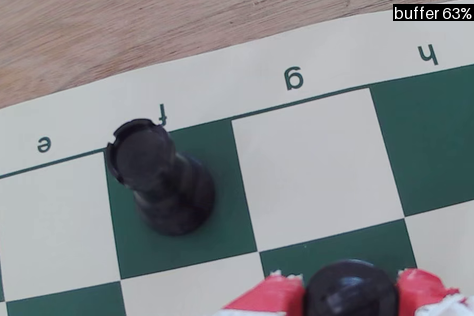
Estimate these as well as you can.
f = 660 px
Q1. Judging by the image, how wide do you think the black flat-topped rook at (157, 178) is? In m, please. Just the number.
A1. 0.016

